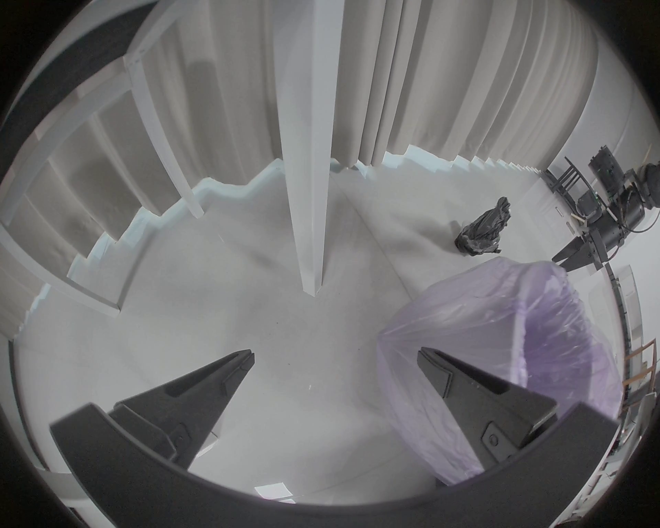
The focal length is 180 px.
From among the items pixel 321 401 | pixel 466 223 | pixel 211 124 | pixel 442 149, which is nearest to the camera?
pixel 321 401

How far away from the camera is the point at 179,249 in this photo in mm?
350

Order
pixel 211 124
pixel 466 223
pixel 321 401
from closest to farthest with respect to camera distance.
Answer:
pixel 321 401, pixel 211 124, pixel 466 223

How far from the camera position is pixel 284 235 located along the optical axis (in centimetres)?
39.1

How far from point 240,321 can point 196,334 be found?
9.5 cm

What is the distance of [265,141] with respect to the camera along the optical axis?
0.415 meters

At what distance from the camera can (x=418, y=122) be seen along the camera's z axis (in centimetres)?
52.0

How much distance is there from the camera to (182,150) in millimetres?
326

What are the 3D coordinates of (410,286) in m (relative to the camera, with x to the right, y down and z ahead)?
(0.171, 0.046, 0.354)

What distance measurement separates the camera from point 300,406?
235mm

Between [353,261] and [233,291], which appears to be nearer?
[233,291]

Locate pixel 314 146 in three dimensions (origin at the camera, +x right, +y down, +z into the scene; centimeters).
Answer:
(-0.9, -7.2, 9.6)

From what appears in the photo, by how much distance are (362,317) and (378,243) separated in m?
0.176

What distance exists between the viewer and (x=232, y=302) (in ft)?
1.011

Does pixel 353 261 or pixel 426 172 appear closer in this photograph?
pixel 353 261

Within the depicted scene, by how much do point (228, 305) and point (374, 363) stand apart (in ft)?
0.943

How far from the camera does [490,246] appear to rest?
0.318 metres

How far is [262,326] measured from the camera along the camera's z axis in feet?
0.966

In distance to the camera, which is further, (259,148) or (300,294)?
(259,148)

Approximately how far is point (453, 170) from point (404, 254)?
60.0 centimetres

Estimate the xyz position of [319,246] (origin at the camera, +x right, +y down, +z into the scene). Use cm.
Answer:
(-1.2, -2.1, 20.3)

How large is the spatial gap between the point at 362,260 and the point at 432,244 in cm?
20.3

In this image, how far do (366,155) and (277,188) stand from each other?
0.922 ft
